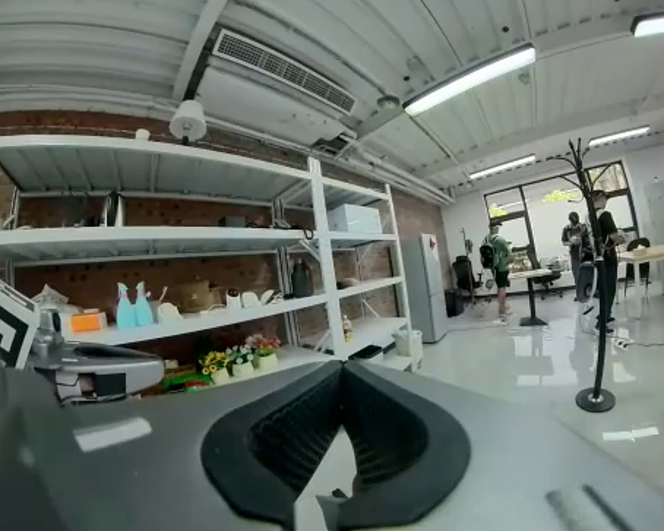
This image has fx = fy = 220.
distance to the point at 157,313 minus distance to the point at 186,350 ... -0.4 metres
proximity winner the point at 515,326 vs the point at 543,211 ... the point at 515,326
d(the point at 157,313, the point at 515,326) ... 3.7 metres
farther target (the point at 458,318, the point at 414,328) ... the point at 458,318
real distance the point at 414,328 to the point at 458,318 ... 1.3 metres
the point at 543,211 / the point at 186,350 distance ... 5.9 metres
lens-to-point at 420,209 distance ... 4.2 metres
